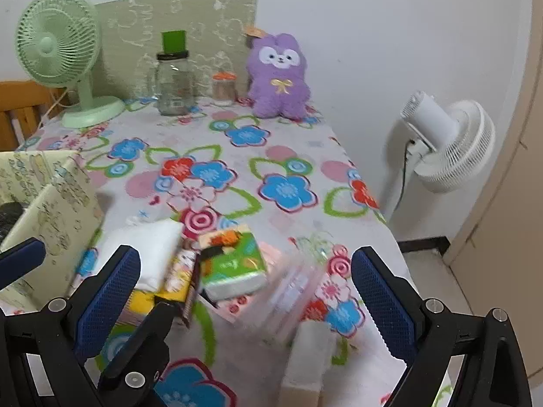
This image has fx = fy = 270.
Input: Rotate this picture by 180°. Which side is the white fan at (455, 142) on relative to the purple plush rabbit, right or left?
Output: left
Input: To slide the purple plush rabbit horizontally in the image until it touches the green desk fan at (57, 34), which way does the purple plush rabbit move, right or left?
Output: left
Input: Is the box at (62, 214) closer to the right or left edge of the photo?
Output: left
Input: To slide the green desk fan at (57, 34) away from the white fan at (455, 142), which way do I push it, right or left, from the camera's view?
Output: left
